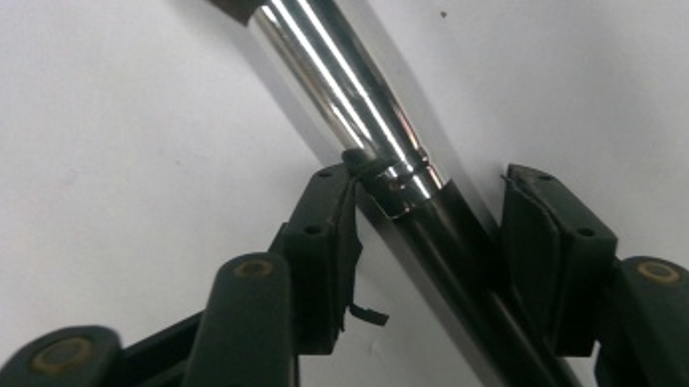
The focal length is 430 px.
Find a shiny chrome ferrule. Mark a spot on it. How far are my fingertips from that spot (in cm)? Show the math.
Where the fingertips would meet: at (430, 215), depth ≈ 11.2 cm
Shiny chrome ferrule: at (298, 18), depth ≈ 8.3 cm
Ahead = object depth - fingertip depth = 8.3 - 11.2 = -2.9 cm
Right of the fingertips ≈ -2.8 cm
Down from the fingertips ≈ -4.0 cm
Straight-line distance = √(ahead² + right² + down²) = √((-2.9)² + (-2.8)² + (-4.0)²) = 5.7 cm
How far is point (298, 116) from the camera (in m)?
0.104
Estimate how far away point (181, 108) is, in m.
0.103
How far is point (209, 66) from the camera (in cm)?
10.2
